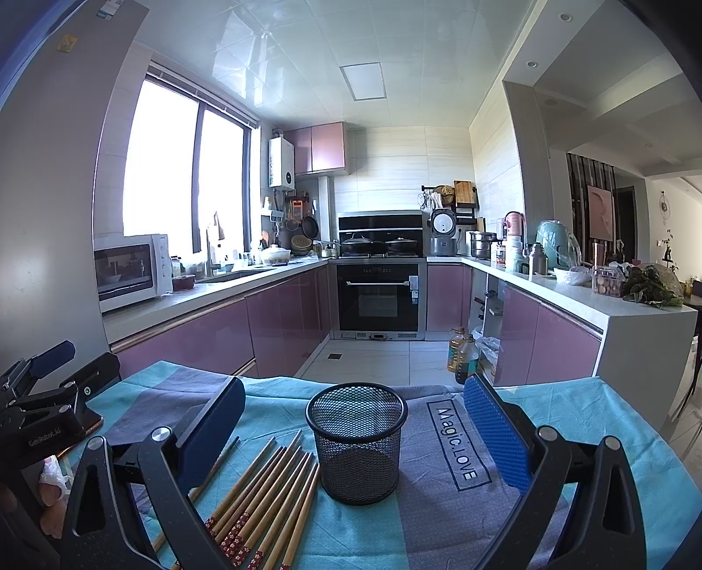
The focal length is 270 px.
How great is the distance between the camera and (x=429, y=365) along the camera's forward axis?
79.62 inches

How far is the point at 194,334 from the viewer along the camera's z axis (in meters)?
0.824

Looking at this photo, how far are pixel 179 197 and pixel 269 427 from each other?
1787mm

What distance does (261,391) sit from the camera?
1.290ft

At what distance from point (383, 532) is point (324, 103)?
2.750m

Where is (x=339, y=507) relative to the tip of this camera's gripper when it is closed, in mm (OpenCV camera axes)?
(-13, 156, 71)

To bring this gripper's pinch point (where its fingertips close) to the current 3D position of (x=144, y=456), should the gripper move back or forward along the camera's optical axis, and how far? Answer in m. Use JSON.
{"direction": "back", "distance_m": 0.081}

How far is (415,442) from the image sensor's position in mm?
288

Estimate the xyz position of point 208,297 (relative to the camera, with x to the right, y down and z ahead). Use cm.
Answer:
(-54.6, -2.2, 91.7)

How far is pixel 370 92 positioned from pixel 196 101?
1451 mm

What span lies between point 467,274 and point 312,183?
6.412 feet

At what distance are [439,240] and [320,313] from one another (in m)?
1.307

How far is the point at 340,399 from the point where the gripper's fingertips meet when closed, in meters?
0.132

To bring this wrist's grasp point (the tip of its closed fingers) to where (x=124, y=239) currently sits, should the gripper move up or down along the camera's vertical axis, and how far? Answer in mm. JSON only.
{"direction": "up", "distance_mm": 259}

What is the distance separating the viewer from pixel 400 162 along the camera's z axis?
266.7cm

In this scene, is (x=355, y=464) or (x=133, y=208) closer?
(x=355, y=464)

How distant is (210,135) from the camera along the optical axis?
163.7 cm

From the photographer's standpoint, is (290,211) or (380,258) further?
(290,211)

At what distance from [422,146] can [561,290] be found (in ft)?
8.320

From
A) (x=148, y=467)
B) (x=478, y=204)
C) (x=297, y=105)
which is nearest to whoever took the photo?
(x=148, y=467)

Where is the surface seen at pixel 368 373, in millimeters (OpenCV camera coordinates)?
(118, 521, 1954)

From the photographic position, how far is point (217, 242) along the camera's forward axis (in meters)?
1.630

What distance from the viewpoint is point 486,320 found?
1647mm

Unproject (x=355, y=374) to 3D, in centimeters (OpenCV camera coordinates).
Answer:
(2.0, 52.4, 194.3)

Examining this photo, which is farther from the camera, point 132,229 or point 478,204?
point 478,204

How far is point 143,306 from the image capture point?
0.734 metres

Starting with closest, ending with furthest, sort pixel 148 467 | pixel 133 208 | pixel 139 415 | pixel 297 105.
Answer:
pixel 148 467 < pixel 139 415 < pixel 133 208 < pixel 297 105
